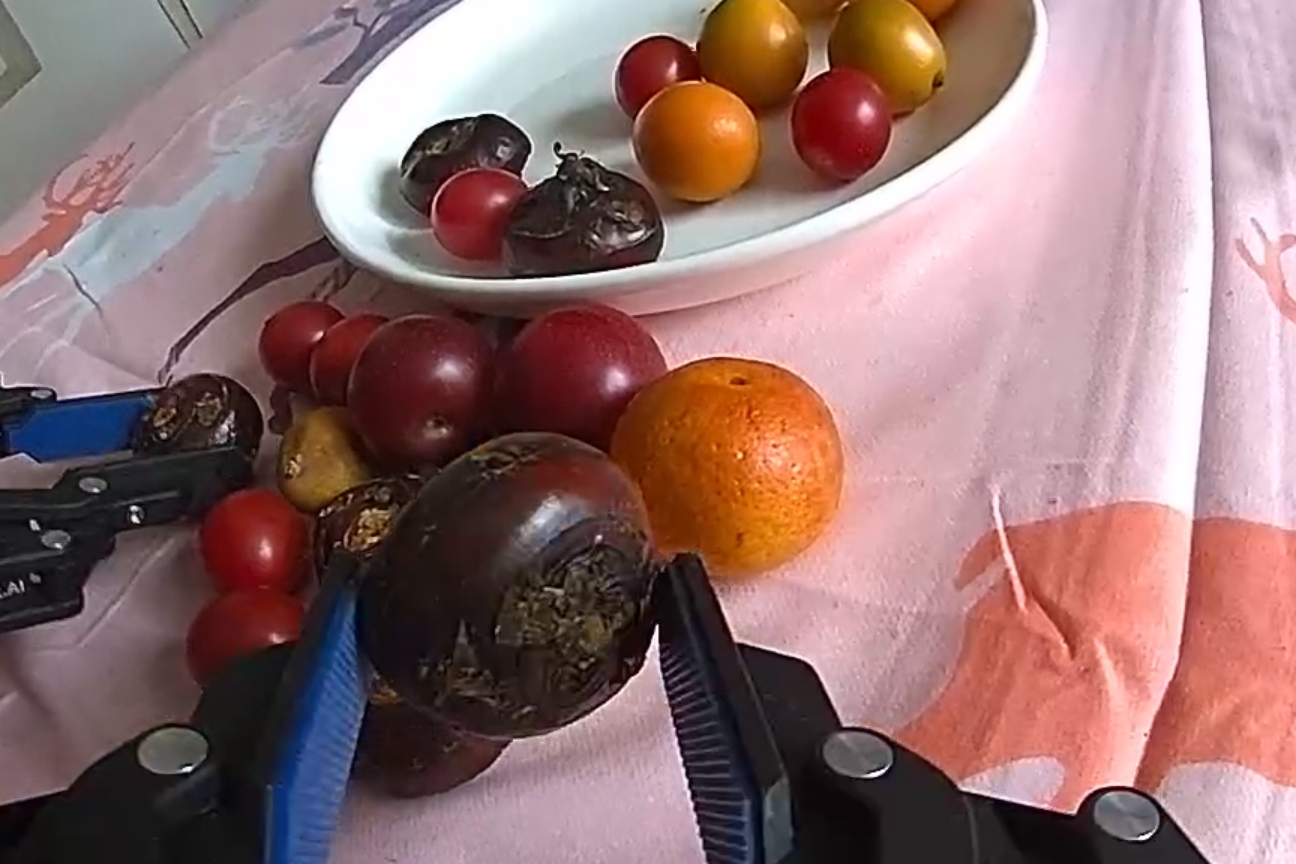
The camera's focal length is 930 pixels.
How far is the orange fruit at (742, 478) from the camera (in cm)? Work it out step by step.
Actual size: about 4.2 cm
Edges: (686, 365), (785, 562)
Size in pixels = sqrt((785 - 686)^2 + (562 - 365)^2) = 220 px
Depth = focal length * actual size / size in pixels = 930 * 4.2 / 220 = 17.8 cm
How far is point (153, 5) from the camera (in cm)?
148.3
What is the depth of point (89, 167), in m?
0.536
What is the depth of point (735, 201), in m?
0.266
